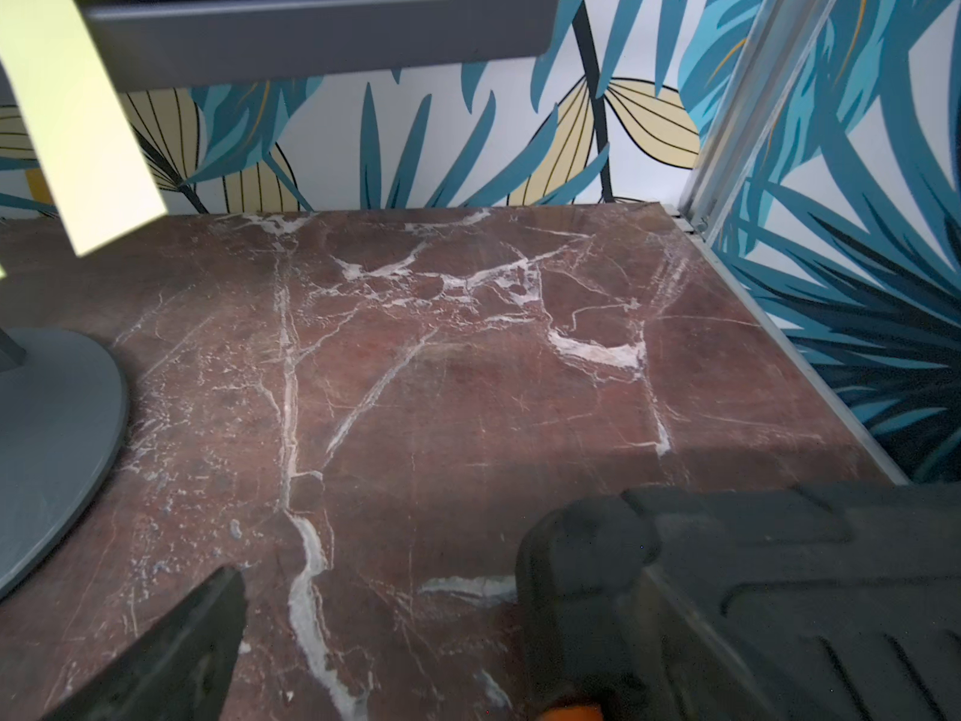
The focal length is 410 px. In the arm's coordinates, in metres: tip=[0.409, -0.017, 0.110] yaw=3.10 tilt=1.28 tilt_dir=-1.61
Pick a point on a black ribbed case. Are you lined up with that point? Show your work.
Black ribbed case: pixel (806, 593)
Spot straight below the gripper: (440, 680)
Offset right in the image ~ 0.100 m
Offset up in the image ~ 0.004 m
Image right, in the arm's axes = (cos(yaw), sin(yaw)) = (cos(3.10), sin(3.10)) = (-0.999, 0.042)
Image up, in the arm's axes = (-sin(yaw), cos(yaw)) = (-0.042, -0.999)
Move = offset right * image right + offset up * image up = 0.100 * (-0.999, 0.042) + 0.004 * (-0.042, -0.999) = (-0.100, 0.000) m
Target = tip + move = (0.409, -0.017) + (-0.100, 0.000) = (0.309, -0.017) m
Distance to move = sqrt((-0.100)**2 + 0.000**2) = 0.100 m
Lined up (within 0.02 m)? 0.100 >= 0.02, so no
